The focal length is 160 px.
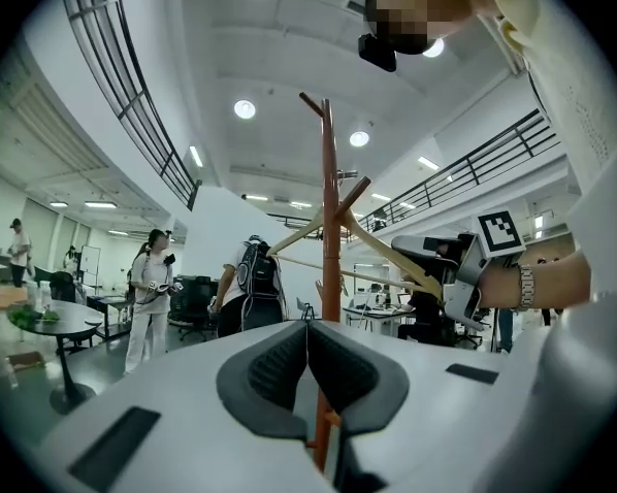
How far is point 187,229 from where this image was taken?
3854 mm

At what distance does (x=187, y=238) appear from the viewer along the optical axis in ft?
12.372

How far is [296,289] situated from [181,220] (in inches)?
150.85

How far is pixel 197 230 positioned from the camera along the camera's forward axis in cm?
391.8

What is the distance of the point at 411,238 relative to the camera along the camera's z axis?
0.741 feet

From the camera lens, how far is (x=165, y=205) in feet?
8.810

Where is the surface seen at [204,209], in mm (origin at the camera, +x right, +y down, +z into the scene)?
(-3116, -1104, 4116)

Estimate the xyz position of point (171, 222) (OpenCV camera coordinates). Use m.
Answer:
(-3.309, -0.587, 3.034)

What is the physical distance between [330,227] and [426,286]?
0.193 metres

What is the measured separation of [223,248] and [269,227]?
4.930 feet

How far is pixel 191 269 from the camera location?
3.641 m

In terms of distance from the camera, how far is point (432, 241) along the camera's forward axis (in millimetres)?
190

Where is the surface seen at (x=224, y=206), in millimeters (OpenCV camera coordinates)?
(-2563, -1215, 4338)

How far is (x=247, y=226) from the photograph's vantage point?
444.1 cm

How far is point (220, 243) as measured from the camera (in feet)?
13.291
